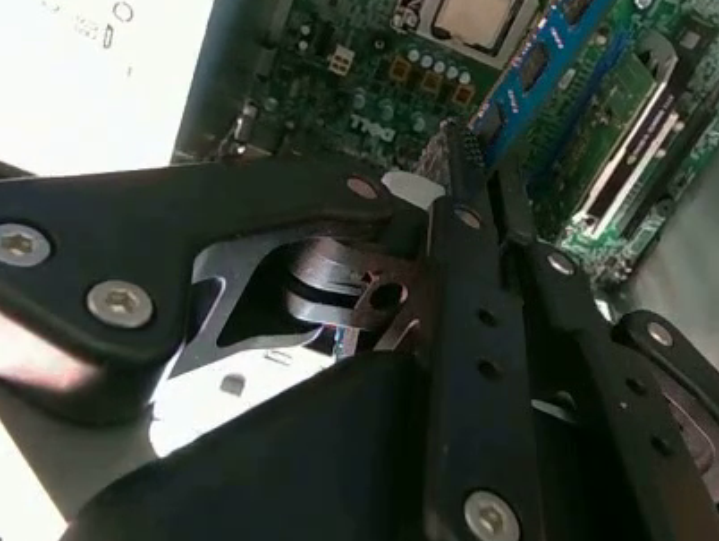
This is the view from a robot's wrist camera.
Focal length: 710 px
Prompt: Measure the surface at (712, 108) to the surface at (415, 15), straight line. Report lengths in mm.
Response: 165 mm

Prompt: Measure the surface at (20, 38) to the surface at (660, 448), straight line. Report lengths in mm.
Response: 236 mm

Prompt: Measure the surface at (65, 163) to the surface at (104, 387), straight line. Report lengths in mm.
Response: 214 mm

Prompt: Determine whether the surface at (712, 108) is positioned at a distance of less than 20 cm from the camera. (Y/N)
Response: N

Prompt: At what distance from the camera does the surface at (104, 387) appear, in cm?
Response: 7.5 cm

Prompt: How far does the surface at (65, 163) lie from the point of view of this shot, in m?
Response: 0.266 m

